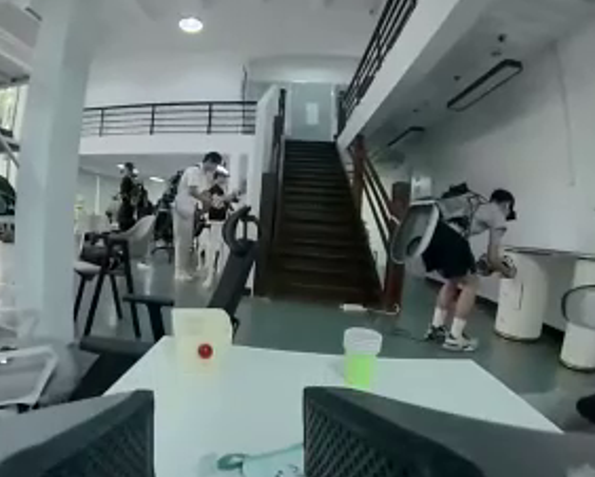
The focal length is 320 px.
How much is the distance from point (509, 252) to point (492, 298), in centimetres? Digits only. 132
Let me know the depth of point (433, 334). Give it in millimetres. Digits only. 2416
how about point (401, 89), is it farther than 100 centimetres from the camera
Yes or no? Yes.
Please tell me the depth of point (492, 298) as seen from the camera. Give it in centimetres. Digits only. 357
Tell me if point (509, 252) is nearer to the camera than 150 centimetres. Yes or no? No.
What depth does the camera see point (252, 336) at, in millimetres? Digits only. 2200
